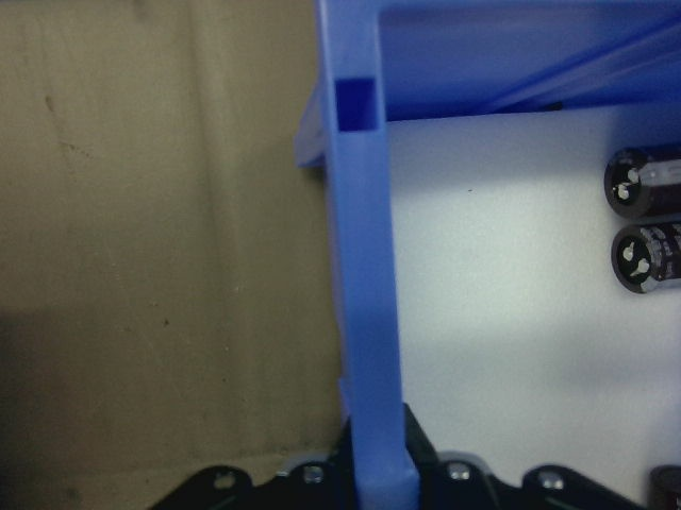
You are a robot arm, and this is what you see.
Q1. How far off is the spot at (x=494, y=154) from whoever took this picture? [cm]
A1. Close to 21.5 cm.

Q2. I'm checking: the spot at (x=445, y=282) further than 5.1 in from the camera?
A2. Yes.

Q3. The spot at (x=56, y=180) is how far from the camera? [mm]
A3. 229 mm.

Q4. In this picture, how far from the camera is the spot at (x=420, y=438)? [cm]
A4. Depth: 13.1 cm.

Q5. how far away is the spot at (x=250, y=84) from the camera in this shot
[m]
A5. Approximately 0.232 m.

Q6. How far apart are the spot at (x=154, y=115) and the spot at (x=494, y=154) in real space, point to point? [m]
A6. Straight line: 0.156 m.

